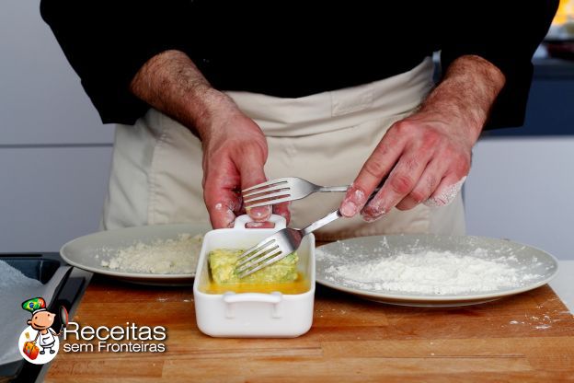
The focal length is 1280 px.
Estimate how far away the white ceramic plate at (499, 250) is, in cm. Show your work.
Endpoints: (315, 270), (556, 270)
Real size: about 27.6 cm
Size in the image = 556 - 315 = 241 px
Distance from the camera = focal length * real size / size in the image = 1280 * 27.6 / 241 = 146.6 cm
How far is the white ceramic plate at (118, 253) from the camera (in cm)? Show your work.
Endpoints: (60, 254), (199, 254)
Real size: about 16.3 cm
Size in the image = 199 - 60 = 139 px
Distance from the camera = focal length * real size / size in the image = 1280 * 16.3 / 139 = 150.1 cm
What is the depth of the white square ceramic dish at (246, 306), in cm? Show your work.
Endpoints: (193, 281), (315, 280)
Real size: about 11.8 cm
Size in the image = sqrt((315 - 193)^2 + (281 - 280)^2) = 122 px
Distance from the camera = focal length * real size / size in the image = 1280 * 11.8 / 122 = 123.8 cm
